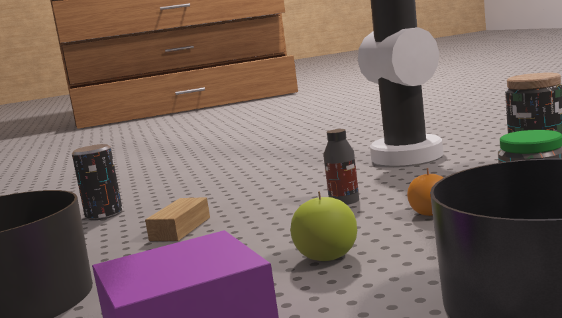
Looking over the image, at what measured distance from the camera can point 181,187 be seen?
1.28 meters

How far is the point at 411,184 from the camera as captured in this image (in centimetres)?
91.7

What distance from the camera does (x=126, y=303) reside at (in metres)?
0.56

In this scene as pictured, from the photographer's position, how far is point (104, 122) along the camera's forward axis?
2.35 m

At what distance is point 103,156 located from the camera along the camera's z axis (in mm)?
1118

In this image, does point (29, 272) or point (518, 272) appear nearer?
point (518, 272)

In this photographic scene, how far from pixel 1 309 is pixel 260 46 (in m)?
1.97

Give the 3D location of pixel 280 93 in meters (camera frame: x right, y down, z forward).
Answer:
(-0.001, -0.251, 2.507)

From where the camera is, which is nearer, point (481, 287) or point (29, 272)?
point (481, 287)

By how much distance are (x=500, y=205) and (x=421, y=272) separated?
11.5 centimetres

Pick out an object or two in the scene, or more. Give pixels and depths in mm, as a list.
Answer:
- can (97, 181): 1118 mm
- block (177, 219): 963 mm
- bottle (340, 167): 1014 mm

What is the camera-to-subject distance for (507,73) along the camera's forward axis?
7.511 ft

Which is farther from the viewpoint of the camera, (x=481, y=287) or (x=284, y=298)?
(x=284, y=298)

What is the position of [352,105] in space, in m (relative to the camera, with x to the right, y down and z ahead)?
(0.223, -0.166, 2.044)

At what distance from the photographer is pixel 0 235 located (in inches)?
27.72

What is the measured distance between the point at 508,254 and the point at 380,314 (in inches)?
6.32

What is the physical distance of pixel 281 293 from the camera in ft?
2.40

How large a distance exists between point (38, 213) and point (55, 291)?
173 millimetres
